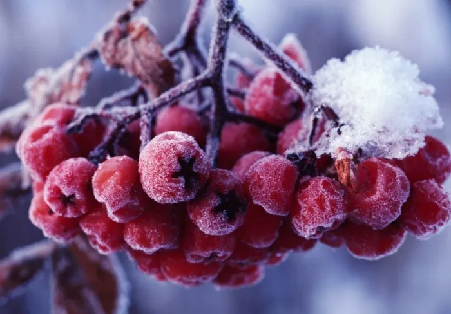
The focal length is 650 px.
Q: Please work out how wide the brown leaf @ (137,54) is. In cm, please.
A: 0.7 centimeters
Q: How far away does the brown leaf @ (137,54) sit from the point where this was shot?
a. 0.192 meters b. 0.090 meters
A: b
